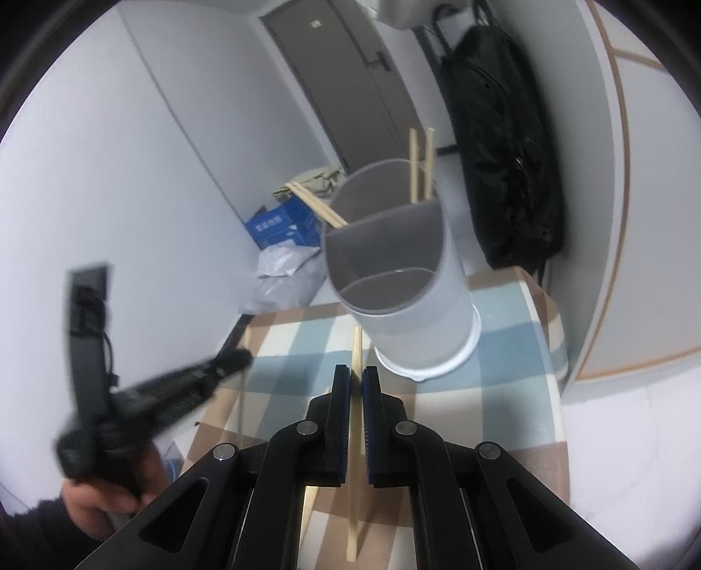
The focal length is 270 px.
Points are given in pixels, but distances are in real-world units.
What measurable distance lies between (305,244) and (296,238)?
0.056m

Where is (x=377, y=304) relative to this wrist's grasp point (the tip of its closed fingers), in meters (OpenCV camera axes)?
(0.015, -0.035, 0.076)

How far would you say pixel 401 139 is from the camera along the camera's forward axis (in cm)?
203.5

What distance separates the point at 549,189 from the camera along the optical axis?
30.7cm

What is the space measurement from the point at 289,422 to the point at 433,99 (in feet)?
7.878

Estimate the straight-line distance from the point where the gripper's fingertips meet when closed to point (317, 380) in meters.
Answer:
0.195

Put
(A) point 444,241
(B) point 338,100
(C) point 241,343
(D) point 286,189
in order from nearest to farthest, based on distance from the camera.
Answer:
(A) point 444,241 → (C) point 241,343 → (D) point 286,189 → (B) point 338,100

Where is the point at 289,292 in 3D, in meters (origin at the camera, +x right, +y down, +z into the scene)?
(-0.281, -0.044, 1.123)

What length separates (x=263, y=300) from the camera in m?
1.171

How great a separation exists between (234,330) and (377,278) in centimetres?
115.2

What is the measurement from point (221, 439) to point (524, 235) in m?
0.542

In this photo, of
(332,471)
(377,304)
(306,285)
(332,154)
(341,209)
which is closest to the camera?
(332,471)

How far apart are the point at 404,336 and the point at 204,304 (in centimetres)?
112.3

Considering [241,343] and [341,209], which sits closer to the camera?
[341,209]

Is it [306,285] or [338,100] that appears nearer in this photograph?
[306,285]

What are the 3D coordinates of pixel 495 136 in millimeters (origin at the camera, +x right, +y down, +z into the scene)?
(189, -225, 280)

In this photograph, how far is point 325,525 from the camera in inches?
6.89

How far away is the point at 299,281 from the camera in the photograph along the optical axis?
3.833ft

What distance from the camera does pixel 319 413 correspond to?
9.1 centimetres

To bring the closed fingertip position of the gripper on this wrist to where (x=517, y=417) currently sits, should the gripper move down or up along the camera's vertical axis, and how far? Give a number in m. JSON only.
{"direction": "down", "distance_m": 0.058}

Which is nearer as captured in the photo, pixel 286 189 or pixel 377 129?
pixel 286 189

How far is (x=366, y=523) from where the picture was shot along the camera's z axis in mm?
167

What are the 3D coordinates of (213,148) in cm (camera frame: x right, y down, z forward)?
(-77.3, -83.5, 113.9)

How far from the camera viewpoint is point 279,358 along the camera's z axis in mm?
365

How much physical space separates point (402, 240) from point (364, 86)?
92.08 inches

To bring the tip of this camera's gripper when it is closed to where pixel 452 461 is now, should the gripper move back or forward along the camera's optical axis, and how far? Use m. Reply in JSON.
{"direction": "back", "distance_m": 0.064}

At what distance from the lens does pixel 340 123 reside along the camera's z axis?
204.6 centimetres
